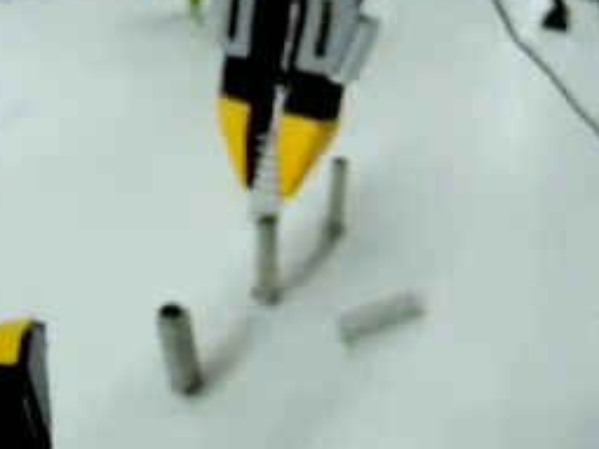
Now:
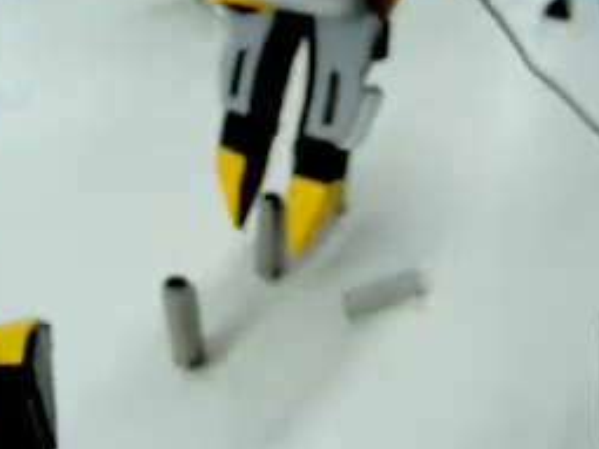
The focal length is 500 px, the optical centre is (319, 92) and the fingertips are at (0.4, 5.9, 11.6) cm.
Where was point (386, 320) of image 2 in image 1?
[383, 342]
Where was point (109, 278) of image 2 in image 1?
[106, 296]
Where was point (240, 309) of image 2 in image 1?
[236, 333]
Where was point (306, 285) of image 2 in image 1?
[302, 309]
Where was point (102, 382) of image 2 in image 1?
[98, 406]
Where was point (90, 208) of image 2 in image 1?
[86, 228]
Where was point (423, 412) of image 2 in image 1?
[422, 434]
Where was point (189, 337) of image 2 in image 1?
[185, 363]
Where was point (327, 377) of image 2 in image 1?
[325, 401]
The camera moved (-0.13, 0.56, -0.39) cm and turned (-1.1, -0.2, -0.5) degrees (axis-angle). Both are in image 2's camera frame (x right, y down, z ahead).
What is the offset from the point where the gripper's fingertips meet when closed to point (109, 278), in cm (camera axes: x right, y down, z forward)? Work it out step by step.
In image 1: (106, 296)
Lens distortion: too large to triangulate
Estimated depth: about 26.2 cm
Right of the camera: about -12.4 cm
Down from the camera: about 11.0 cm
From the fingertips = (right, down, depth) - fingertips = (-12.4, 11.0, 26.2) - (0.4, 5.9, 11.6) = (-12.8, 5.1, 14.6) cm
Would closing now pinch that exact spot? no
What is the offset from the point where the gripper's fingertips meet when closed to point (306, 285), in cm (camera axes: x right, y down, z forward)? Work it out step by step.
In image 1: (302, 309)
Lens distortion: too large to triangulate
Estimated depth: about 27.9 cm
Right of the camera: about -0.8 cm
Down from the camera: about 11.4 cm
From the fingertips = (right, down, depth) - fingertips = (-0.8, 11.4, 27.9) - (0.4, 5.9, 11.6) = (-1.2, 5.5, 16.3) cm
Would closing now pinch that exact spot? no
